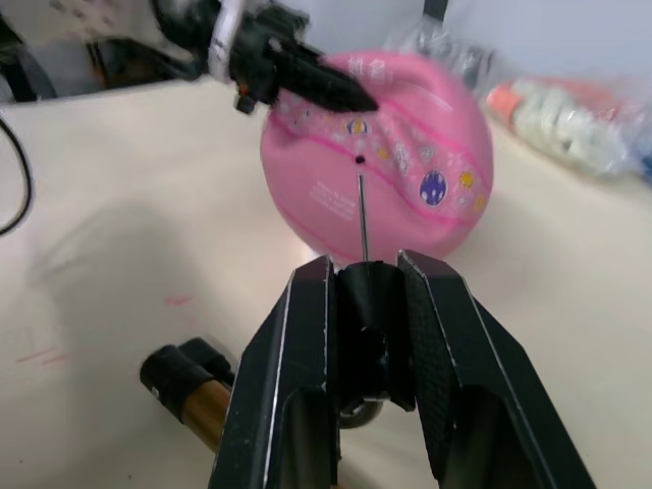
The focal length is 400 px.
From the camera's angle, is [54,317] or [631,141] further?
[631,141]

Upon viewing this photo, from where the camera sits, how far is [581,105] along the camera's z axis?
48.9cm

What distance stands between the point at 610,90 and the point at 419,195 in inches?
19.18

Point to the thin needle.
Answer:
(363, 216)

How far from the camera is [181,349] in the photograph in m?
0.247

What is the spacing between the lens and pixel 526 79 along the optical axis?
559mm

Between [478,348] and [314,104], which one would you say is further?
[314,104]

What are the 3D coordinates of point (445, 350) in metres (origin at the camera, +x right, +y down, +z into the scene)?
(0.019, 0.018, 0.063)

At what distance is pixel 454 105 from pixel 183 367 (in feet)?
0.741

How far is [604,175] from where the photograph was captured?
44.7 cm

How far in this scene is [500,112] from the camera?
1.822 ft

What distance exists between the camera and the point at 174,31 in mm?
268

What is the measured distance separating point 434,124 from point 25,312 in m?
0.311

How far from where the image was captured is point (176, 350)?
24.1cm

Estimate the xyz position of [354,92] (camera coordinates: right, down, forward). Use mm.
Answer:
(19, -102, 273)

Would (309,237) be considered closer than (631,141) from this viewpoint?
Yes

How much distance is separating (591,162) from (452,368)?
49.0 cm

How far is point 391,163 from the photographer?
0.260 metres
